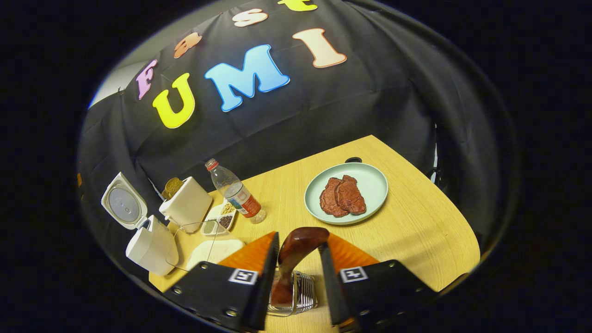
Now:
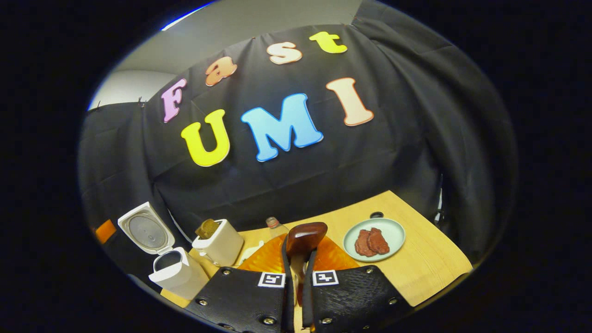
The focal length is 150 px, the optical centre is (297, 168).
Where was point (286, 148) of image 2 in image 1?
[251, 94]
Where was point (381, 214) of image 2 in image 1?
[358, 160]
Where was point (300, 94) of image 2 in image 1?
[263, 45]
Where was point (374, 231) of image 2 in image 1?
[347, 180]
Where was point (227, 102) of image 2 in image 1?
[192, 66]
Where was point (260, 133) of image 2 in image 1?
[223, 85]
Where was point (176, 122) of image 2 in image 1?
[148, 96]
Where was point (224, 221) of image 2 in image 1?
[188, 179]
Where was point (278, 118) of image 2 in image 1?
[241, 69]
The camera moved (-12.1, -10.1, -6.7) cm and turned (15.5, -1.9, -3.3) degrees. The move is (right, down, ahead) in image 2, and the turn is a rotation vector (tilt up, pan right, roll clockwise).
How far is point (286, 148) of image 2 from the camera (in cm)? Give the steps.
In image 1: (251, 94)
Lens distortion: too large to triangulate
Depth ≈ 72.1 cm
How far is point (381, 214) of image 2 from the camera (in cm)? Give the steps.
In image 1: (358, 160)
Lens distortion: too large to triangulate
Depth ≈ 48.4 cm
